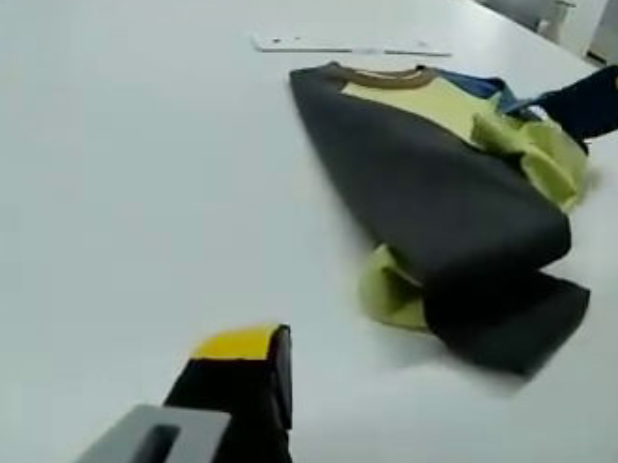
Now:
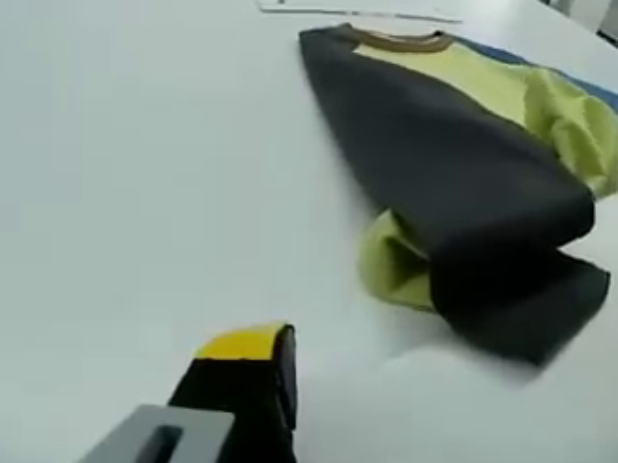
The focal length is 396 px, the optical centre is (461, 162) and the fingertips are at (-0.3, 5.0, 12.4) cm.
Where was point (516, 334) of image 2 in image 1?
[503, 350]
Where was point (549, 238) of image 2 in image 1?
[530, 261]
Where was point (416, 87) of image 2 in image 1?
[401, 123]
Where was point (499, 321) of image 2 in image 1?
[487, 338]
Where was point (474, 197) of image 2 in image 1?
[461, 228]
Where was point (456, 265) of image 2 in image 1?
[446, 288]
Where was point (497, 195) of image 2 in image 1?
[480, 224]
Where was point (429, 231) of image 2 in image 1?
[421, 260]
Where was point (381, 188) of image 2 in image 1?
[374, 221]
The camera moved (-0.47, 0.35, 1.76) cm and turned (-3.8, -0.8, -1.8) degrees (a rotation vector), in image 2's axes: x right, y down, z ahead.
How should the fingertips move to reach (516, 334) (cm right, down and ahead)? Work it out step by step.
Match in image 1: (503, 350)
Lens distortion: too large to triangulate
Depth by eye ≈ 16.9 cm
Right of the camera ≈ 2.5 cm
Down from the camera ≈ 7.9 cm
From the fingertips = (right, down, depth) - fingertips = (2.5, 7.9, 16.9) - (-0.3, 5.0, 12.4) = (2.8, 2.9, 4.5) cm
Would closing now pinch that exact spot? no
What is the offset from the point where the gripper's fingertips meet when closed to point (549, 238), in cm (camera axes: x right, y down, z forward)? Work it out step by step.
Match in image 1: (530, 261)
Lens distortion: small
Without the rotation = (530, 261) rotated by (3.8, 0.8, 1.8) degrees = (532, 236)
Parallax in x = 532 - 549 = -17 px
Pixels from centre = 532 - 461 = 71 px
Depth = (focal length * move right - pixels from centre * move ahead) / parallax = (396 * (-0.47) - 71 * 1.76) / (-17) = (-186.12 - 124.96) / (-17) = -311.08 / (-17) = 18.3 cm
Right of the camera ≈ 4.2 cm
Down from the camera ≈ 3.6 cm
From the fingertips = (right, down, depth) - fingertips = (4.2, 3.6, 18.3) - (-0.3, 5.0, 12.4) = (4.5, -1.4, 5.9) cm
Would closing now pinch that exact spot? no
